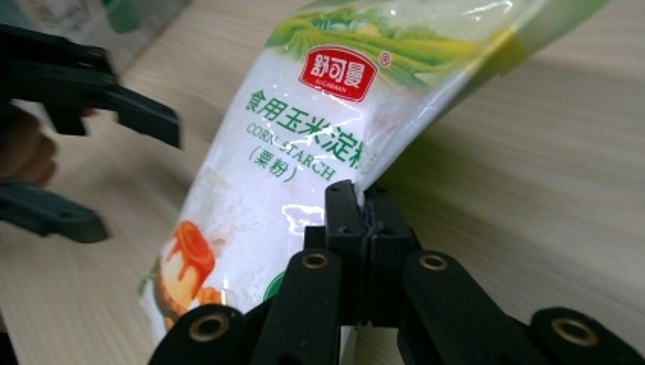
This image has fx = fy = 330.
What distance is the bag at <305, 143> from the camera at in cm? Number only.
Answer:
12.0
Which would the camera see as farther away: the surface at <271, 268> or the surface at <41, 204>?
Answer:
surface at <41, 204>
Say the depth of the surface at <428, 166>. Use cm. Number only.
Answer:
17.6
What's the distance between the surface at <271, 268> and the surface at <428, 166> in cm? Number only.
Answer:
11.1
Can you tell how far the surface at <28, 201> is from the camera in cm? Number only.
Answer:
13.3
Tell me the distance from the viewpoint to the surface at <210, 257>. Use cm. Number only.
Answer:
11.5
